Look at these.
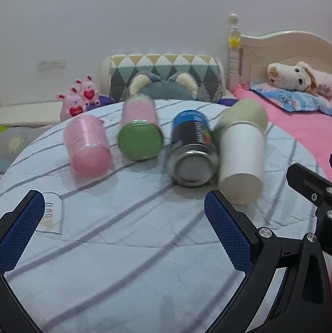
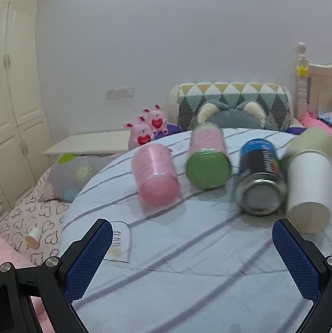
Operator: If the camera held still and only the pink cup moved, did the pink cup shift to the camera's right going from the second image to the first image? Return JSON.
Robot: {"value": "no"}
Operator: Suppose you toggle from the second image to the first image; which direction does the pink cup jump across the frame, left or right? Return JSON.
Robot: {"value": "left"}
